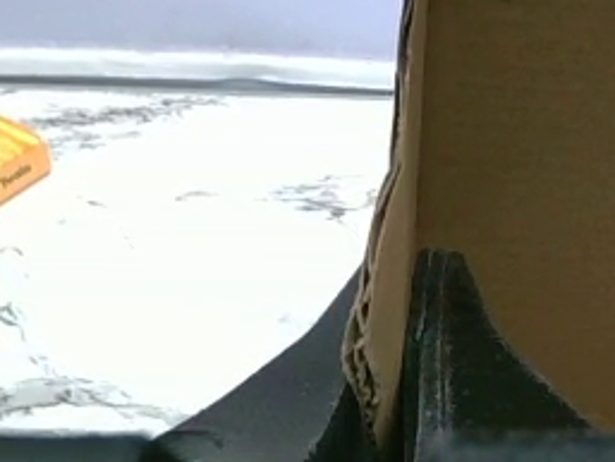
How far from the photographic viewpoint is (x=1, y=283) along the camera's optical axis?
399mm

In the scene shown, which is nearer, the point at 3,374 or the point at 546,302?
the point at 546,302

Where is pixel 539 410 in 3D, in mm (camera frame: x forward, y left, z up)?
(84, -21, -16)

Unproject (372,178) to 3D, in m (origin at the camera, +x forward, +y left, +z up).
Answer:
(0.440, -0.031, 0.025)

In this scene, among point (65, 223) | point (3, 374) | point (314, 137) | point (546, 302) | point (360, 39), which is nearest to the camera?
point (546, 302)

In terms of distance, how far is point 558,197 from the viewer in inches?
5.78

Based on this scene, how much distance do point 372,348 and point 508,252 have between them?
2.44 inches

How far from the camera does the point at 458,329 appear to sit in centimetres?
10.7

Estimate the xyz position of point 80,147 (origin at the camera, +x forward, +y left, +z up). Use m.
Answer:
(0.466, 0.106, 0.041)

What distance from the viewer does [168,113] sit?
1.592ft

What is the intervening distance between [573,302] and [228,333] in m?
0.224

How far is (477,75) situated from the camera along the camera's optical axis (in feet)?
0.434

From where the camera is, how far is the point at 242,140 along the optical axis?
46.5 centimetres

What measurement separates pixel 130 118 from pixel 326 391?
0.408 metres

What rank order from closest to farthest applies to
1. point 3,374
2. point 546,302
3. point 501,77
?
1. point 501,77
2. point 546,302
3. point 3,374

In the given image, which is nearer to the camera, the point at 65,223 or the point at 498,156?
the point at 498,156

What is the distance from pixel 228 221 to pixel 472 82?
29.4 cm

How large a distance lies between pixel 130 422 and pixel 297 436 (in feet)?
0.902

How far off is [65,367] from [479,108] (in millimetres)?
263

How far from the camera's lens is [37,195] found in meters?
0.441

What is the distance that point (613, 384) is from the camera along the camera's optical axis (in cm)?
17.7

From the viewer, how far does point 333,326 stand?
0.112m

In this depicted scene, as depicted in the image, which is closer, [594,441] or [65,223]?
[594,441]
